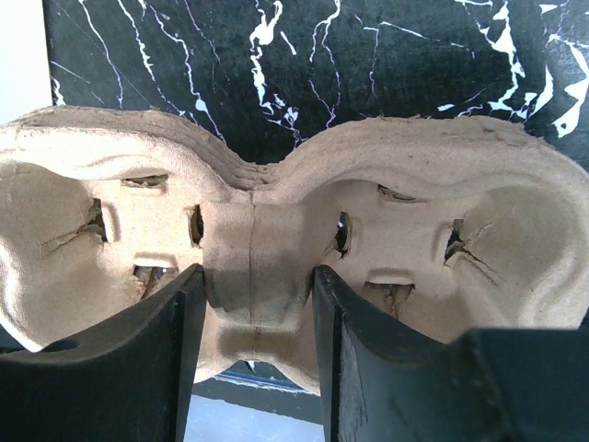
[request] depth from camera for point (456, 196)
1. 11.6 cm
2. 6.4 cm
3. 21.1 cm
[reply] 1. 11.6 cm
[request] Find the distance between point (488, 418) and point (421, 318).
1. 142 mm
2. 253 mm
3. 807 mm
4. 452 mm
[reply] 1. 142 mm
